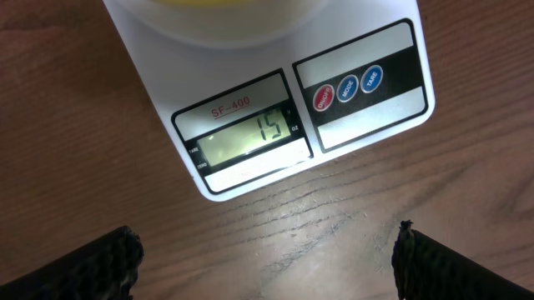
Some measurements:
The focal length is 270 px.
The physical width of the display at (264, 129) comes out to 2 centimetres.
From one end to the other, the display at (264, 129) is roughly 5 centimetres.
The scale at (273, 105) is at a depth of 15 centimetres.
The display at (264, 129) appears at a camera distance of 16 centimetres.
